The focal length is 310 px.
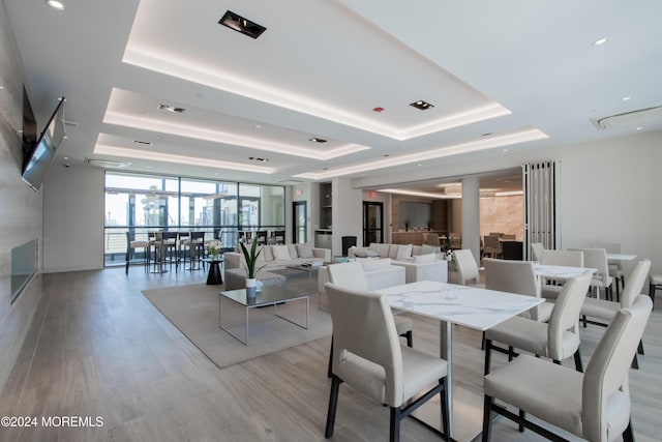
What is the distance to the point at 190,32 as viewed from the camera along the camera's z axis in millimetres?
2879

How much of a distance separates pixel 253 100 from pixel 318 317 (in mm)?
3046

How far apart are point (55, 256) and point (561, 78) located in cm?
1102

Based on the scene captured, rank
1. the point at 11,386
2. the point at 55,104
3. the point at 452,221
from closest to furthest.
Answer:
the point at 11,386
the point at 55,104
the point at 452,221

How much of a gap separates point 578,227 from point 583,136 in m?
1.74

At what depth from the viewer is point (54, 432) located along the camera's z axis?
2033 mm

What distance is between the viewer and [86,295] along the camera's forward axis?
18.5 feet

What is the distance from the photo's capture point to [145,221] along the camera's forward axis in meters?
9.64

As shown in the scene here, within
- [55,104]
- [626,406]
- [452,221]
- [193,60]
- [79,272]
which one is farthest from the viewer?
[452,221]

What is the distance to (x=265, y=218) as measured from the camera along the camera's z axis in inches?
478

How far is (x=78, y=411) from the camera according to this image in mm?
2238

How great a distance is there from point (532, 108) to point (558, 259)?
2114 mm

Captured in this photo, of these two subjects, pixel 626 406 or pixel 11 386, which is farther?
pixel 11 386

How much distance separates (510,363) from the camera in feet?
6.02

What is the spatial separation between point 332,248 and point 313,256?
2.38 m

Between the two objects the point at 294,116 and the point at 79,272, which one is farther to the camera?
the point at 79,272

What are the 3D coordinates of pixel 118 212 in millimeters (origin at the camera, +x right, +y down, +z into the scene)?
(-6277, -244, 9211)

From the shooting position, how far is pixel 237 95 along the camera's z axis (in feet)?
12.6

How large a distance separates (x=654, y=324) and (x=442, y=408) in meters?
4.09

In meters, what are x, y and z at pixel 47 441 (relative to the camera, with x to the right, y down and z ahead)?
(-1.77, 1.37, 1.94)

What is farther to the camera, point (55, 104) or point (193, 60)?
point (55, 104)

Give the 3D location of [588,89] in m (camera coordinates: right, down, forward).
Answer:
(2.98, -1.52, 3.61)

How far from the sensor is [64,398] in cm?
241
